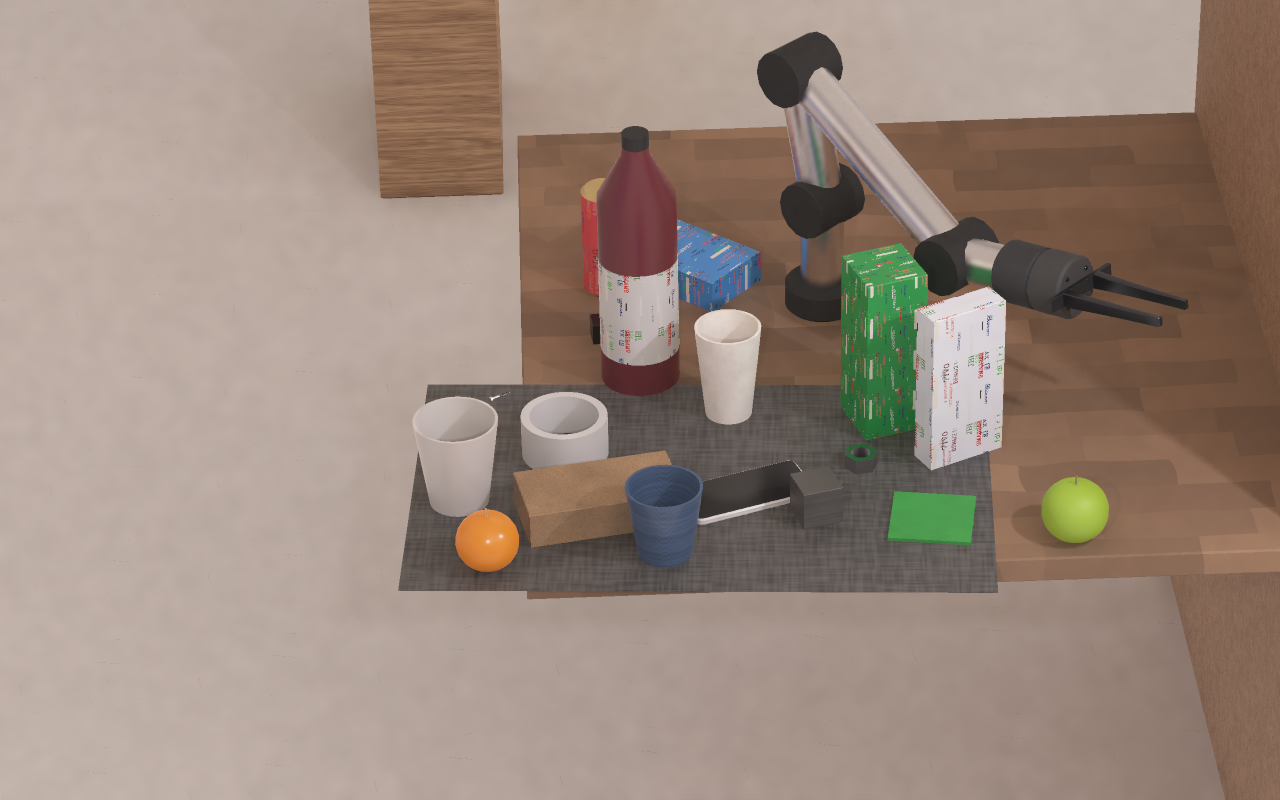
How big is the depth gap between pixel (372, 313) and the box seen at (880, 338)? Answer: Around 5 ft
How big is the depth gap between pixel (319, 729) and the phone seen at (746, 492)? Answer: Around 3 ft
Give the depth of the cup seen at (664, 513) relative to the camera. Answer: Around 14 ft
